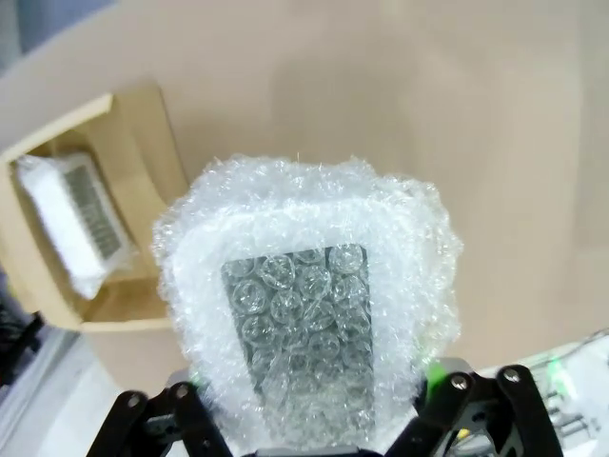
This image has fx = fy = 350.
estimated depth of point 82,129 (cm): 33.7
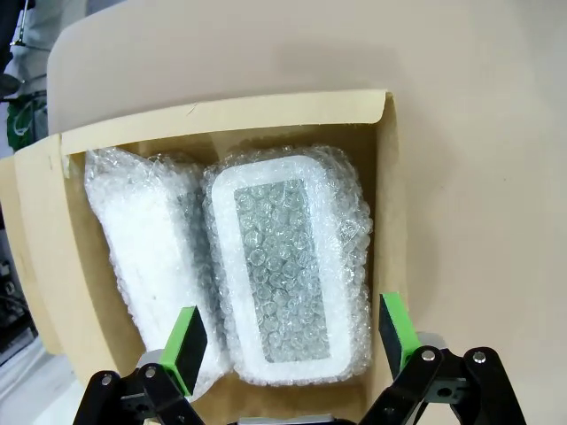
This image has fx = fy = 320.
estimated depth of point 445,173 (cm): 20.5
